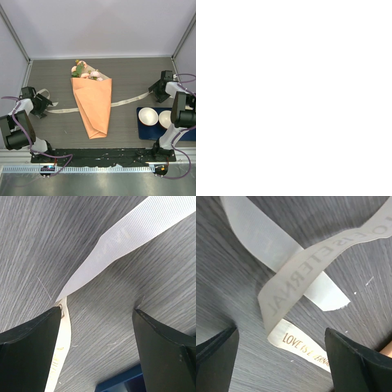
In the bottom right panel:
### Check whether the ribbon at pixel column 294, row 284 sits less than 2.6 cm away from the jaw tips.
nope

